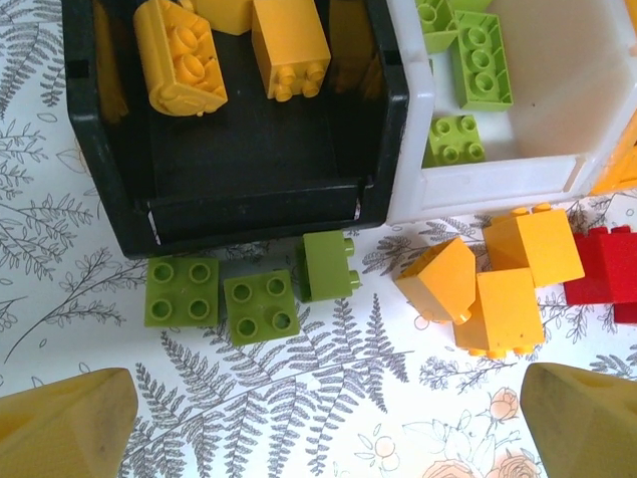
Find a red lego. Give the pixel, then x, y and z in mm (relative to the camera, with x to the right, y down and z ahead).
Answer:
(604, 280), at (156, 23, 210)

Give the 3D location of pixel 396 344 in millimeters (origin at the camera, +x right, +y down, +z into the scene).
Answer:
(42, 57, 210)

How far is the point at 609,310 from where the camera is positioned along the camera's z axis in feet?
0.786

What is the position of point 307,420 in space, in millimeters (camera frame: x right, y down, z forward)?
(-5, 91, 194)

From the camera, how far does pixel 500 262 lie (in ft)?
0.725

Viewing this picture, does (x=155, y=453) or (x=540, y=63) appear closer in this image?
(x=155, y=453)

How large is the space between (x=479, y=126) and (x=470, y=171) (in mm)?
74

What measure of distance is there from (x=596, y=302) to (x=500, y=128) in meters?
0.119

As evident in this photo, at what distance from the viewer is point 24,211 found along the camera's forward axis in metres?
0.189

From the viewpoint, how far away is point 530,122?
0.774 feet

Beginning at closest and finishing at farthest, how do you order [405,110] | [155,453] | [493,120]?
[405,110] < [155,453] < [493,120]

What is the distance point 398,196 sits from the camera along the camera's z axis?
0.181 metres

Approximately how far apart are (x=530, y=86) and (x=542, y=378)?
20.6 centimetres

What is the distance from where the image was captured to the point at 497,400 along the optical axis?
0.704 feet

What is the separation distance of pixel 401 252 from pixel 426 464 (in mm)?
112

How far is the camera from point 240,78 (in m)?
0.220

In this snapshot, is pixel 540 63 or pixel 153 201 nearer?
pixel 153 201

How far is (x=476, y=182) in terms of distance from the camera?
19.3 centimetres
